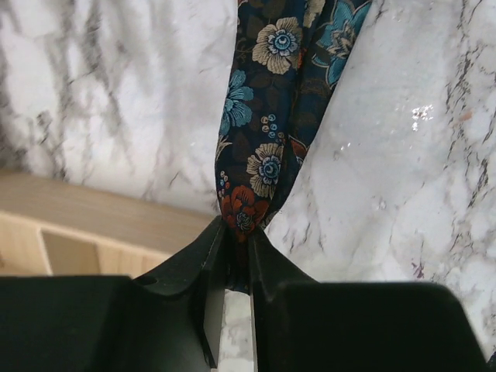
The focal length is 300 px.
[INFO] fingertip distance (the fabric located at column 293, row 43): 9 centimeters
